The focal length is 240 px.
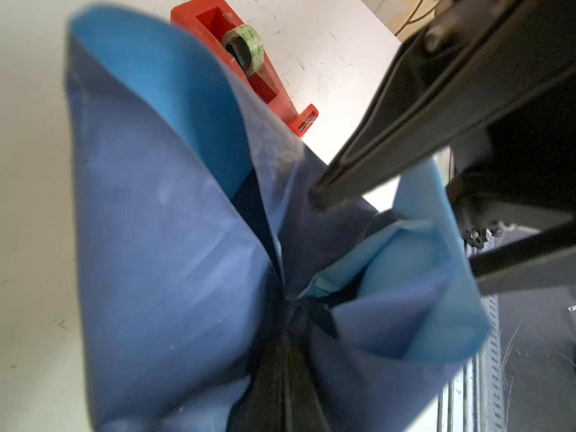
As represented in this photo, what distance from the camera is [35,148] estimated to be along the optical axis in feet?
0.594

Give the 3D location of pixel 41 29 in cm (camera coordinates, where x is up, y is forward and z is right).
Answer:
(15.3, 20.5, -21.6)

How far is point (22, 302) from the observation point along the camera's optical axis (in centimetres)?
15.6

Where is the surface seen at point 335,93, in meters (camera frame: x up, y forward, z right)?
(0.177, 0.372, 0.073)

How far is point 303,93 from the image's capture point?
34.0 centimetres

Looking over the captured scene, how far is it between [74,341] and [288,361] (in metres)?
0.173

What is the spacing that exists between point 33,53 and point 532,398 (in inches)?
29.17

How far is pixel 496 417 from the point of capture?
0.335 m

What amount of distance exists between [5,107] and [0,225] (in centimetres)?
8.8

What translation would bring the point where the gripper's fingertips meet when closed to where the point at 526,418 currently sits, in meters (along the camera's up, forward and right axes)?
(-0.229, 0.267, 0.353)

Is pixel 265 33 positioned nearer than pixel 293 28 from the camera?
Yes

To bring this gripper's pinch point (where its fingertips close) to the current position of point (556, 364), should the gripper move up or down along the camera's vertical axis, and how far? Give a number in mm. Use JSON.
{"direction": "down", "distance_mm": 202}

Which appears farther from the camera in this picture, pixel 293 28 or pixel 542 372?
pixel 542 372

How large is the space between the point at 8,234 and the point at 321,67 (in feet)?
1.301

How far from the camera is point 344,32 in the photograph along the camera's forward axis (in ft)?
1.428

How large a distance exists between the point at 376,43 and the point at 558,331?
0.645 m

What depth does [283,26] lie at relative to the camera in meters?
0.360

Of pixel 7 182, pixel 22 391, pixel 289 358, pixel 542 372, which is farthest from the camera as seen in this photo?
pixel 542 372

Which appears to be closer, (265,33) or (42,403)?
(42,403)

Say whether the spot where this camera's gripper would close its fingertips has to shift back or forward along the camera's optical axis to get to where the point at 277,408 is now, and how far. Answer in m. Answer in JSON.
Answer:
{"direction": "back", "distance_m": 0.033}

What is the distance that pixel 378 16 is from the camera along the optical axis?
54.9 cm

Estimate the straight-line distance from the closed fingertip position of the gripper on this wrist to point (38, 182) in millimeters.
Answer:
216

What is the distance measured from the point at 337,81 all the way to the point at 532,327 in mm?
540

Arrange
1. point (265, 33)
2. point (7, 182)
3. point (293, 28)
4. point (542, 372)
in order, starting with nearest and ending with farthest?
1. point (7, 182)
2. point (265, 33)
3. point (293, 28)
4. point (542, 372)

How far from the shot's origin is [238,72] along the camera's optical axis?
0.696 ft

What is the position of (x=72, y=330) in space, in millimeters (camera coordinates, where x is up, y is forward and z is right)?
(-74, 164, -149)

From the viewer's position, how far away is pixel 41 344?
0.509 ft
